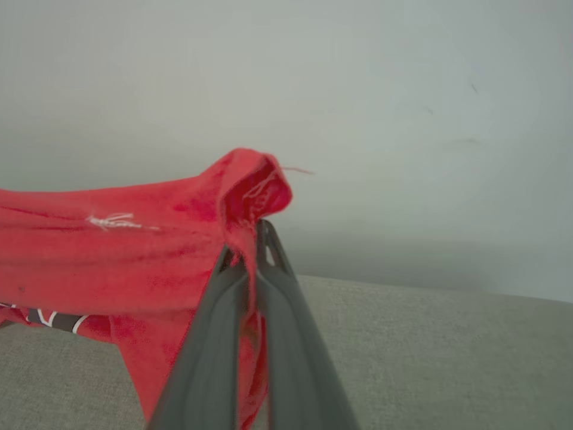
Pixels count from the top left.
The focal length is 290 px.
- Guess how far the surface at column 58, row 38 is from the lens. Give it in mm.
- It's roughly 207 millimeters from the lens.
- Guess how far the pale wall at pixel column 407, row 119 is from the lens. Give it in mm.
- It's roughly 269 millimeters from the lens.
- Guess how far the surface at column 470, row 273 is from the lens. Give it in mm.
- It's roughly 440 millimeters from the lens.
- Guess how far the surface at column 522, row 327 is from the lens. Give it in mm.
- It's roughly 263 millimeters from the lens.
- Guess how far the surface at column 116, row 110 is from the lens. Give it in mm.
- It's roughly 253 millimeters from the lens.
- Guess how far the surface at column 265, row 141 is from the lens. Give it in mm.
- It's roughly 281 millimeters from the lens.
